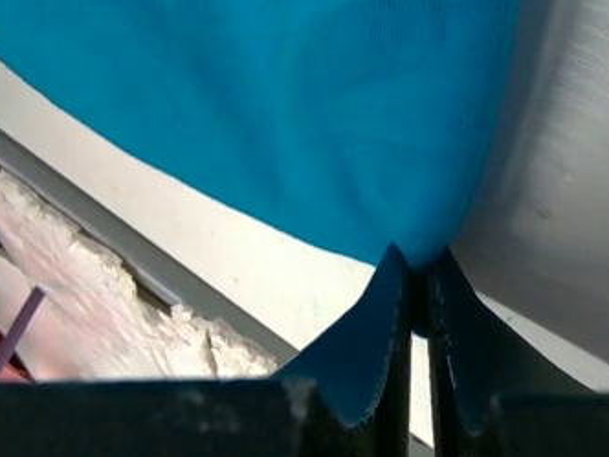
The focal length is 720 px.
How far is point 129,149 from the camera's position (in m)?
0.206

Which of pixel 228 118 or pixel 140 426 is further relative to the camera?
pixel 228 118

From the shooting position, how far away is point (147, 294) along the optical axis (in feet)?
0.927

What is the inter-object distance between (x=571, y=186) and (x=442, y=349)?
0.038 meters

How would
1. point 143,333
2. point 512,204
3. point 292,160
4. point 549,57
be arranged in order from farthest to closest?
point 143,333 → point 292,160 → point 512,204 → point 549,57

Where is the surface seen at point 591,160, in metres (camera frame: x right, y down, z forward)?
(0.043, -0.010, 0.104)

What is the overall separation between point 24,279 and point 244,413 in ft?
1.457

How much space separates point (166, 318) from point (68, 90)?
0.321 ft

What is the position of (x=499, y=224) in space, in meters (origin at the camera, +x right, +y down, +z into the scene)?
(0.035, -0.001, 0.128)

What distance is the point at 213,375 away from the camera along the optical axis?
27.7 cm

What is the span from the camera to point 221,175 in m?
0.178

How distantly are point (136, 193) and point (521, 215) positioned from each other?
0.154 metres

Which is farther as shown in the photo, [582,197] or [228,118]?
[228,118]

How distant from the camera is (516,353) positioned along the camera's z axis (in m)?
0.088

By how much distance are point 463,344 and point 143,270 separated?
0.198m

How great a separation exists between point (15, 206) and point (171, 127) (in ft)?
0.534

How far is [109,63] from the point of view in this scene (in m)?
0.184

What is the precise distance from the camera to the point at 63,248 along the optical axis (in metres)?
0.306

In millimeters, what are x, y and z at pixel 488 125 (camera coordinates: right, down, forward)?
(29, -16, 112)

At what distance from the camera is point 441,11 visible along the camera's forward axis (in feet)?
0.331

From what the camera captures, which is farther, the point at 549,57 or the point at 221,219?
the point at 221,219

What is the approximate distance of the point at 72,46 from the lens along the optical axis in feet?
0.636

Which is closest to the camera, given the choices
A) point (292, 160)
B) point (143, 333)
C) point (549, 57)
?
point (549, 57)
